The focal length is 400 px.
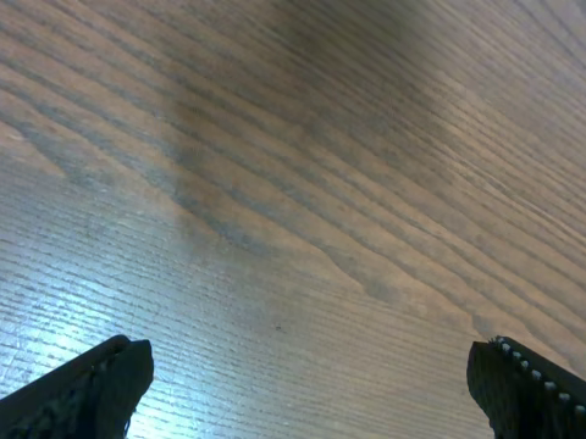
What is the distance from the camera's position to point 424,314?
0.777ft

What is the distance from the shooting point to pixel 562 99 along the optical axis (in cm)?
25.1

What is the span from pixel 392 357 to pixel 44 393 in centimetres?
20.2

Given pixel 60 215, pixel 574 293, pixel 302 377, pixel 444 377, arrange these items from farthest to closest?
1. pixel 574 293
2. pixel 444 377
3. pixel 302 377
4. pixel 60 215

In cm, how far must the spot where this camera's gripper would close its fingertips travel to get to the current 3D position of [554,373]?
5.1

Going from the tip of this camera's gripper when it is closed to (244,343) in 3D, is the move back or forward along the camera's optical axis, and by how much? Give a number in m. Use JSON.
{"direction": "forward", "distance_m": 0.115}

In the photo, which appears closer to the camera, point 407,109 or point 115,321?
point 115,321

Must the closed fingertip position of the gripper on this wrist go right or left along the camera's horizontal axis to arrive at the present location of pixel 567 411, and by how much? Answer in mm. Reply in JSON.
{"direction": "right", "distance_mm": 43}

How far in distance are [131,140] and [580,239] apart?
29.0 centimetres

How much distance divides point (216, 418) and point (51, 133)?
16.1cm

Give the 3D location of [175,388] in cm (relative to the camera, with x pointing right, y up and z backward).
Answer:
(-6.0, -8.6, -20.3)

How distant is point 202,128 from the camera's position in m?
0.196

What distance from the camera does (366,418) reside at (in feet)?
0.764

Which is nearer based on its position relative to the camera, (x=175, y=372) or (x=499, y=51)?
(x=175, y=372)

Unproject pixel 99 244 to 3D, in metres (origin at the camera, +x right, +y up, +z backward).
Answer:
(-0.090, -0.012, -0.189)

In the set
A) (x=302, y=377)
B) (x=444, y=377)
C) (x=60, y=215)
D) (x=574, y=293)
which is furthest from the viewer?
(x=574, y=293)

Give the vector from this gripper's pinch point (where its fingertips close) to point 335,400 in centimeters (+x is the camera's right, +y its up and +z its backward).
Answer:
(2.1, -7.1, -13.1)

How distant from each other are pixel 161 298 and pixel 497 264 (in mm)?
202

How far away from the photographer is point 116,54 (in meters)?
0.185

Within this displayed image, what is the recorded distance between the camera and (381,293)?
22.8 centimetres

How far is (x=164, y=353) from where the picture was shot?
7.89 inches

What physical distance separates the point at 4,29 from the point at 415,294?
0.241 metres

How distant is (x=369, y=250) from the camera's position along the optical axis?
22.4 cm

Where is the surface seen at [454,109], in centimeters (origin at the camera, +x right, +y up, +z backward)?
(9.6, 6.6, -23.1)

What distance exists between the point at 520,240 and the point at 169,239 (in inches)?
8.51

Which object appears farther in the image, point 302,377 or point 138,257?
point 302,377

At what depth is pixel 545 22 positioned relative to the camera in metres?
0.242
